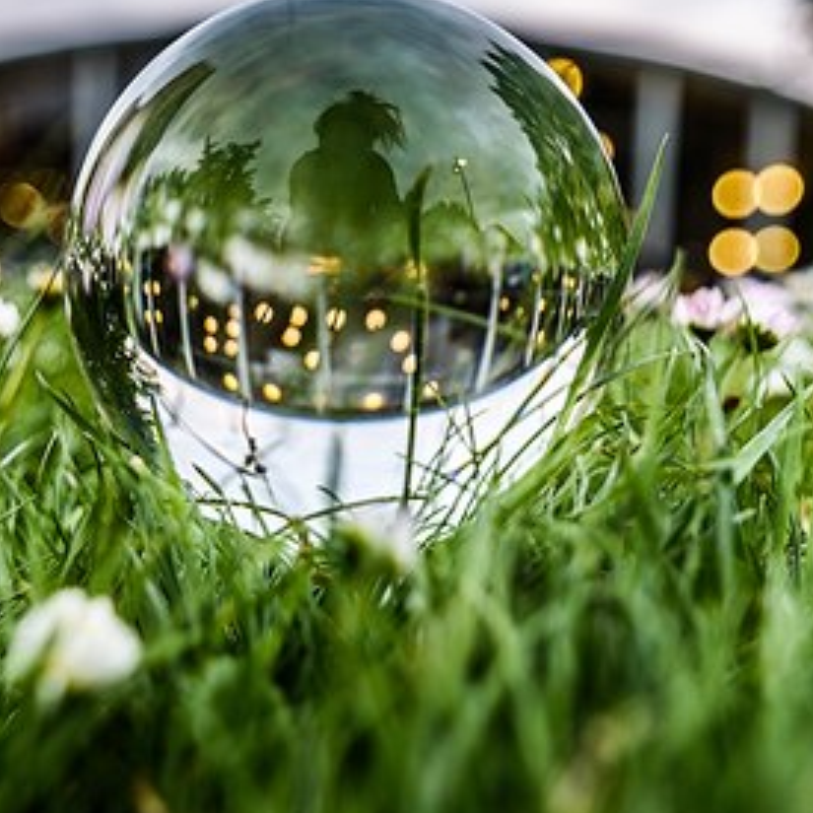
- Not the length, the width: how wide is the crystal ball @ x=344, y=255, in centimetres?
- 8.2cm
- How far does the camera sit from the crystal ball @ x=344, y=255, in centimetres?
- 19.3cm
